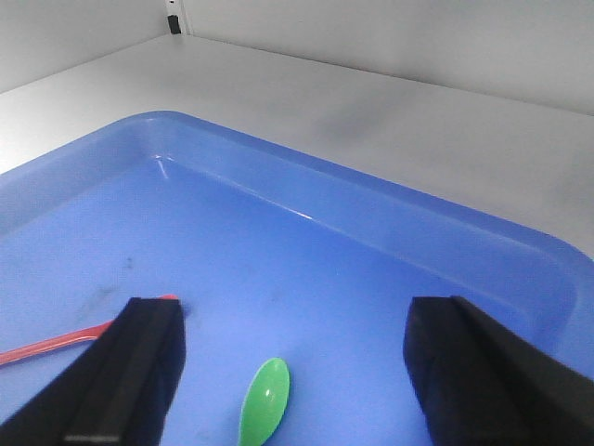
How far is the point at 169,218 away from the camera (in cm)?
28.4

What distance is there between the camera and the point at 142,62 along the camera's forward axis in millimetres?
529

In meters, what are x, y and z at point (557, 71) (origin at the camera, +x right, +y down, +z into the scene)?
(0.196, -0.103, 0.348)

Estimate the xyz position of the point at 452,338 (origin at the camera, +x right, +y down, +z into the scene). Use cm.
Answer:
(3.1, 2.6, 9.1)

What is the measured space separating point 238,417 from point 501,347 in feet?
0.41

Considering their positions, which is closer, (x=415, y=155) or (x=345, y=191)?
(x=345, y=191)

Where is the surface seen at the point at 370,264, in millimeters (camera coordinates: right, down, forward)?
(39, 29, 238)

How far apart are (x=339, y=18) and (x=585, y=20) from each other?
0.21 m

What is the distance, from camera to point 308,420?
176mm

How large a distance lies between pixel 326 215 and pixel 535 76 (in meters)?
0.22

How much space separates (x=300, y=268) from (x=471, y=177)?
140 mm

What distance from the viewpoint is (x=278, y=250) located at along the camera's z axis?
252mm

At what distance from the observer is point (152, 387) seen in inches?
3.29

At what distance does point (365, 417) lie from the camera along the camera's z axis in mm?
174

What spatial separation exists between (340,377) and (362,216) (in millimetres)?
89

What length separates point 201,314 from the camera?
0.22 metres

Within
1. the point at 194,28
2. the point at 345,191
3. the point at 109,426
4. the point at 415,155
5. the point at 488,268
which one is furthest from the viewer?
the point at 194,28

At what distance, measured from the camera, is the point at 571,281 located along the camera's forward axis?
0.19 m

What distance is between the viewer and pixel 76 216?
0.962 ft

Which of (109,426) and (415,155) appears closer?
(109,426)

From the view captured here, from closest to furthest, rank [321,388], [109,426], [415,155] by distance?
[109,426], [321,388], [415,155]

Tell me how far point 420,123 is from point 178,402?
0.28 metres

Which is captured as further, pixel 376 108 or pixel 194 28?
pixel 194 28
